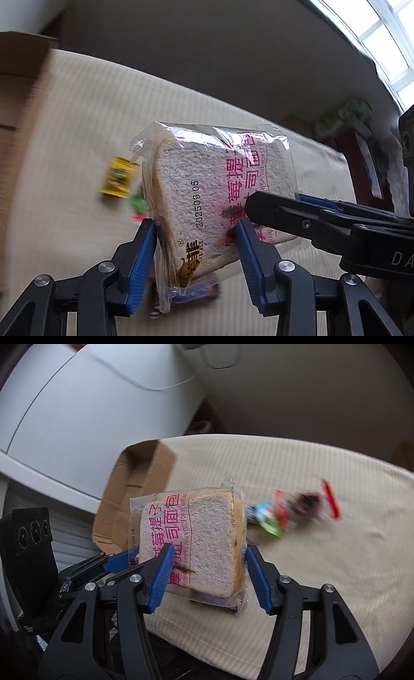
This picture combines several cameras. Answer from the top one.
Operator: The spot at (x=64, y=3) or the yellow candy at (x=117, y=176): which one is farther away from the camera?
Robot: The spot at (x=64, y=3).
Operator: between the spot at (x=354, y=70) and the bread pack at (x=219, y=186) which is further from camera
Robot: The spot at (x=354, y=70).
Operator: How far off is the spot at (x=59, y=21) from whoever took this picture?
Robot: 18.0 inches.
